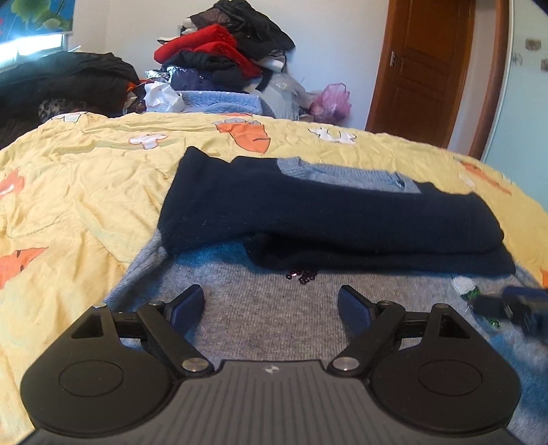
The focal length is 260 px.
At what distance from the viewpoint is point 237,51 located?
1291 mm

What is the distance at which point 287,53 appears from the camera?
177.1cm

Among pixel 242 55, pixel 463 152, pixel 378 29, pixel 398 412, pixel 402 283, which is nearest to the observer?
pixel 398 412

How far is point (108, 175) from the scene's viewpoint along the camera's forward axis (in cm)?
24.8

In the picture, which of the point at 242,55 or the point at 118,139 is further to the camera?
the point at 242,55

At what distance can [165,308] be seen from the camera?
0.330ft

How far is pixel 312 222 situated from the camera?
0.18 metres

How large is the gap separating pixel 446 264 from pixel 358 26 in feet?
7.38

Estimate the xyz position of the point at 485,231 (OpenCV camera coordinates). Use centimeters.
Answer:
(24.1, 0.4, 21.2)

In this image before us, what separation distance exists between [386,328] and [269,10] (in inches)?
91.85

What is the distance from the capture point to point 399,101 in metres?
1.86

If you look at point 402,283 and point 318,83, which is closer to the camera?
point 402,283

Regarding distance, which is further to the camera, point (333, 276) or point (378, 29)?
point (378, 29)

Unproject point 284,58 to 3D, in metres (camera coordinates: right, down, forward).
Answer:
(0.105, -1.333, 1.703)

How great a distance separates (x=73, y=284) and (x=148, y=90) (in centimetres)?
64.9

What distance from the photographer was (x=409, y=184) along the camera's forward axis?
1.061 ft

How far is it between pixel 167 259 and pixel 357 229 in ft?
0.46

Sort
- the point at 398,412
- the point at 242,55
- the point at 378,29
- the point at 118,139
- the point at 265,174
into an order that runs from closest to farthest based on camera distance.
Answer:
the point at 398,412
the point at 265,174
the point at 118,139
the point at 242,55
the point at 378,29

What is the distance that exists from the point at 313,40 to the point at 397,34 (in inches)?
28.93

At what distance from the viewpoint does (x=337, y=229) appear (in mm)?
185

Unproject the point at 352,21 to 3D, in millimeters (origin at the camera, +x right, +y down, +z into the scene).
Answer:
(677, -1706, 1526)

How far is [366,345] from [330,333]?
2.89 inches

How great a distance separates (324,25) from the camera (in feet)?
5.21
